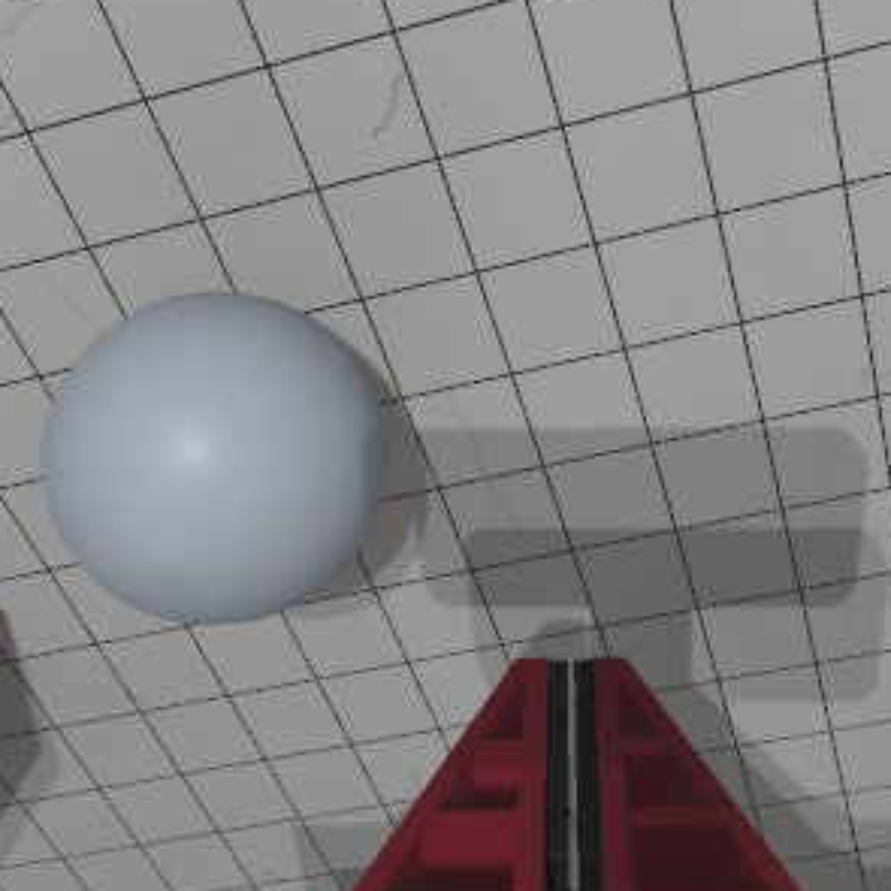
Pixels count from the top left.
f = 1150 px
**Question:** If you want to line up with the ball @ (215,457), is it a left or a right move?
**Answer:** left

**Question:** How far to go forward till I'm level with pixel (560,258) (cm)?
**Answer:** 3.8 cm

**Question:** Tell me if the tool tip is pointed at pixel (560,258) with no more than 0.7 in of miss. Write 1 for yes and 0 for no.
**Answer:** 0

